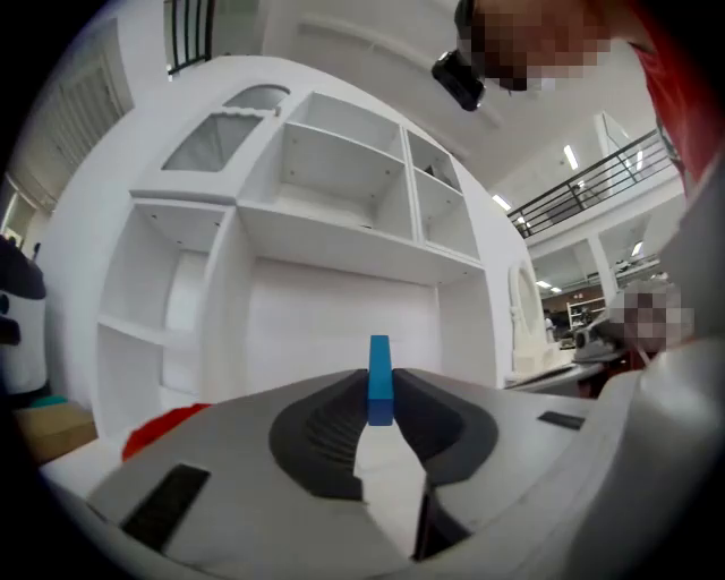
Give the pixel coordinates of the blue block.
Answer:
(380, 381)

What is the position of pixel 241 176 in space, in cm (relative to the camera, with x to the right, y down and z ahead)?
(-23.6, -20.8, 23.8)

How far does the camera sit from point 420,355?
0.573m

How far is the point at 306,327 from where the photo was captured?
1.475ft

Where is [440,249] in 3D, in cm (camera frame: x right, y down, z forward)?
(17.8, -9.9, 41.0)

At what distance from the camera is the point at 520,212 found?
8.891 ft

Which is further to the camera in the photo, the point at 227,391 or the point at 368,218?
the point at 368,218

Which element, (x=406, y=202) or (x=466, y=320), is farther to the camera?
(x=466, y=320)

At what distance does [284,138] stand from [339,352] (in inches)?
24.97

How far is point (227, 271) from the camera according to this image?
0.818ft

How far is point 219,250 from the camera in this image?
21.4 centimetres

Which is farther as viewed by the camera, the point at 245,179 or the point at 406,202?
the point at 406,202

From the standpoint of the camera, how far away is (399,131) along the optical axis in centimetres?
52.4

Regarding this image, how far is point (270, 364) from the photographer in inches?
15.23

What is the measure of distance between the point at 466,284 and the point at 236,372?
0.707 meters

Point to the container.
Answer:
[168, 428]

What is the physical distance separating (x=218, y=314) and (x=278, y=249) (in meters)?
0.215

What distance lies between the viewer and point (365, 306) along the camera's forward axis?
0.538m

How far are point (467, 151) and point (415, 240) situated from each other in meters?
4.060
